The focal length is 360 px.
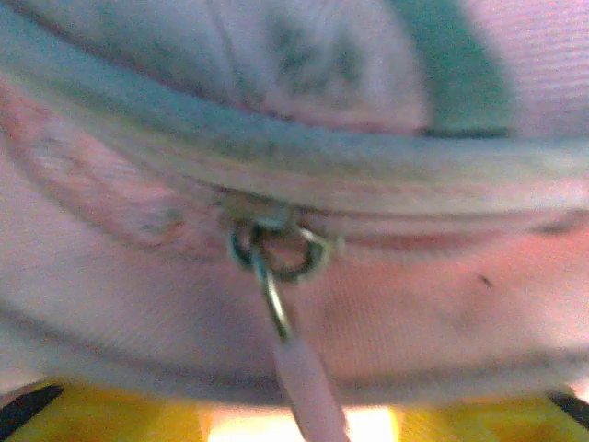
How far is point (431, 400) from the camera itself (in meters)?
0.064

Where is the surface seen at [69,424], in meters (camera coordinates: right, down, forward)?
(-0.038, 0.034, 0.059)

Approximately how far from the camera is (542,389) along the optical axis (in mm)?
62

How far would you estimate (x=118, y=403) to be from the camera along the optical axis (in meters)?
0.060

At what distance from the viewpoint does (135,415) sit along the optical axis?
0.057 metres

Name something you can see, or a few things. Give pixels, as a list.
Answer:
- metal zipper ring (275,253)

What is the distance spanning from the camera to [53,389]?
64 millimetres

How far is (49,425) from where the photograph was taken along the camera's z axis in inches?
2.21

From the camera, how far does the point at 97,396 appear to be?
0.203ft

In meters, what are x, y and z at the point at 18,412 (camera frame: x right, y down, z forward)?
(-0.044, 0.031, 0.057)

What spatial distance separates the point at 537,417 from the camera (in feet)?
0.188
